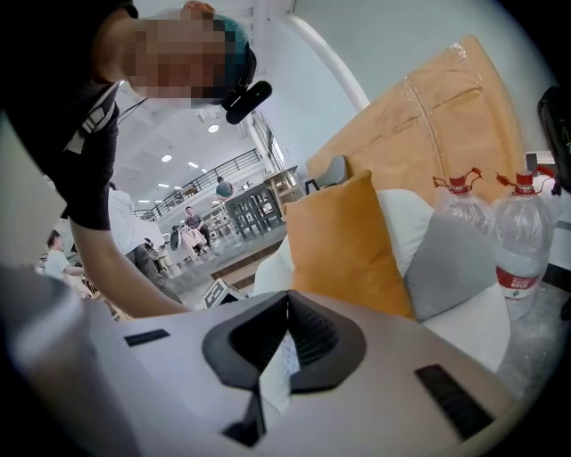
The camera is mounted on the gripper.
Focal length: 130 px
### Tell me how far into the scene the surface at (341, 117) sits, measured from the camera. Roughly is fine.
0.90 m

### How much distance separates the camera from the surface at (331, 137)? Roughly is fine.
1.15 m

### Guess how far the surface at (362, 113) is from the lens. Roughly is fine.
0.67 m

### If I'm looking through this camera, how far away is the surface at (283, 114)? Roughly is fine.
1.82 m

### Now find how far the surface at (283, 114) is from the surface at (251, 241). Roughly is fine.
2.13 m

### Compute the depth of the surface at (337, 203) in camera coordinates. Roughly is fine.
0.38 m

